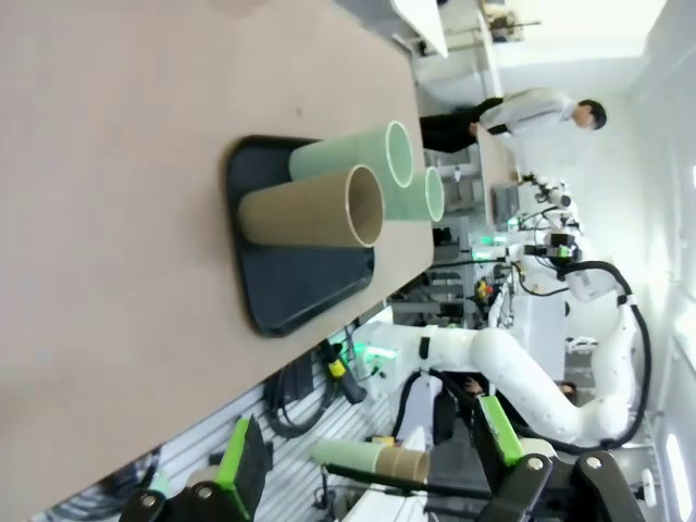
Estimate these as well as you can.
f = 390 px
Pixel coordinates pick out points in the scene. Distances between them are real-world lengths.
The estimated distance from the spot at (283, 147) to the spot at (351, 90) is 27.0 cm.
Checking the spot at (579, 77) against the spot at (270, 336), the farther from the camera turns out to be the spot at (579, 77).
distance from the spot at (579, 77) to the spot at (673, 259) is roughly 210.9 cm
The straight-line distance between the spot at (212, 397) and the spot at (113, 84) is 35.2 cm.
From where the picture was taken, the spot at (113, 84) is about 30.9 cm away.
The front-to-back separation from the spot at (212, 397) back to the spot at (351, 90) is 30.2 cm.
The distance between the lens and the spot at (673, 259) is 304.8 cm.
